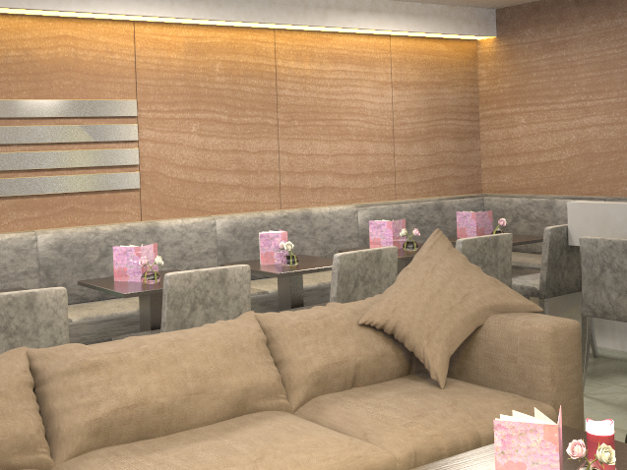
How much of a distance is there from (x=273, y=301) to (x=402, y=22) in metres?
2.17

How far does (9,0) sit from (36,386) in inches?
95.2

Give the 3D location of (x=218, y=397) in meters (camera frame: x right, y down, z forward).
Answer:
(-0.29, 0.49, 2.68)

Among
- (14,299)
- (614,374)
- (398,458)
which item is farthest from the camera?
(614,374)

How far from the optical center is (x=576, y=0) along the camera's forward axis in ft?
18.8

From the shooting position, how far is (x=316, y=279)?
5103 millimetres

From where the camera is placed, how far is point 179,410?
2588 mm

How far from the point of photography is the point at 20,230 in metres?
4.46

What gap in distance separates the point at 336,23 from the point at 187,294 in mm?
2614

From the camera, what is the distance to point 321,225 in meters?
5.43

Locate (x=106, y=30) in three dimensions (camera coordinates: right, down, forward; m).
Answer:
(-1.14, -1.13, 4.67)

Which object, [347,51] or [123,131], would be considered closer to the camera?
[123,131]

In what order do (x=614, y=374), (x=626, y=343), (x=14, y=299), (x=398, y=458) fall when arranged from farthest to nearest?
(x=626, y=343)
(x=614, y=374)
(x=14, y=299)
(x=398, y=458)

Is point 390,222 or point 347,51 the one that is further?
point 347,51

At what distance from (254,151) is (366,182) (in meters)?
0.92

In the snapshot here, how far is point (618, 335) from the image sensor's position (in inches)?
205

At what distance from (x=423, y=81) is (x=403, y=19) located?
1.83ft

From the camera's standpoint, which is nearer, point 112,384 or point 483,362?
point 112,384

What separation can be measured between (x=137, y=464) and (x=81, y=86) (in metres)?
2.78

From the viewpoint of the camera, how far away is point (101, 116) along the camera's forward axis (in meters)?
4.67

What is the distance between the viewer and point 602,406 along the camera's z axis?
414 cm

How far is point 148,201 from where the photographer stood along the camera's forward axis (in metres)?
4.90

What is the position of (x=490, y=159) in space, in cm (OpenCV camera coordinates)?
(129, -56, 645)
